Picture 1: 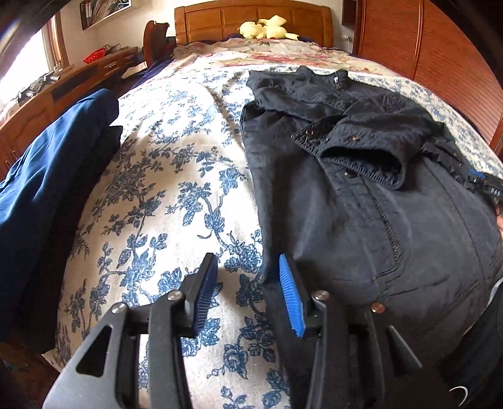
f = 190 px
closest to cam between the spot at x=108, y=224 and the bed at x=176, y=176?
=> The spot at x=108, y=224
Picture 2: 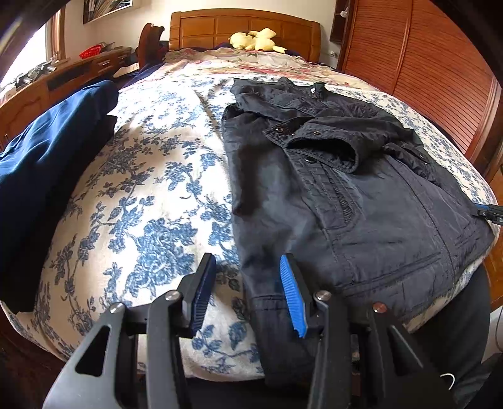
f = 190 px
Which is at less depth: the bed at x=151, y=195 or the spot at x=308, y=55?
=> The bed at x=151, y=195
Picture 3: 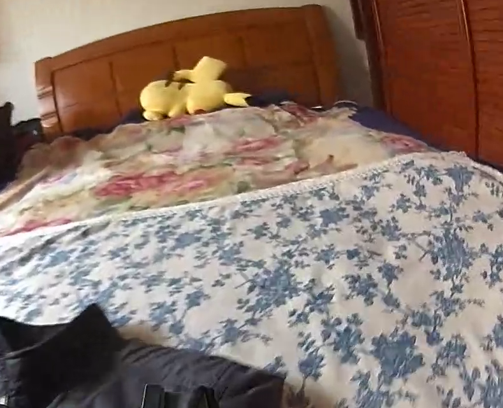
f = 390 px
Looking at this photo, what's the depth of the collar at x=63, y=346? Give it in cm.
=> 30.8cm
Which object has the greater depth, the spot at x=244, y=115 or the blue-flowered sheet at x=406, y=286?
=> The spot at x=244, y=115
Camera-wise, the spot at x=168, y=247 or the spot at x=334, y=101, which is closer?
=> The spot at x=168, y=247
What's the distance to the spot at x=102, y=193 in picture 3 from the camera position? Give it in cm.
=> 96.9cm
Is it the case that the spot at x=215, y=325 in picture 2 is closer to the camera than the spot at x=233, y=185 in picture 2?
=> Yes
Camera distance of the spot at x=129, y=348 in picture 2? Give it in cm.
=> 4.6cm
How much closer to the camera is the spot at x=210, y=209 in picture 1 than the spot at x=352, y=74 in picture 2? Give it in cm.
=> 102.8cm
